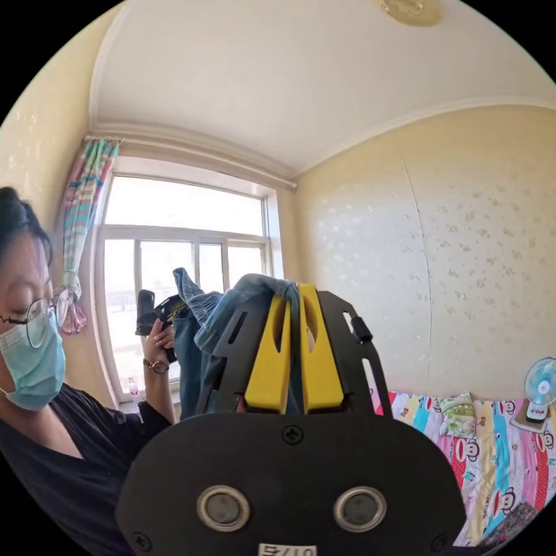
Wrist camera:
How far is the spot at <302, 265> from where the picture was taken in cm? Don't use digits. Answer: two hundred eight centimetres
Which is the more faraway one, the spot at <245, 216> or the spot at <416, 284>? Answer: the spot at <245, 216>
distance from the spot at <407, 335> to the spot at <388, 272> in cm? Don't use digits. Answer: fifty-three centimetres
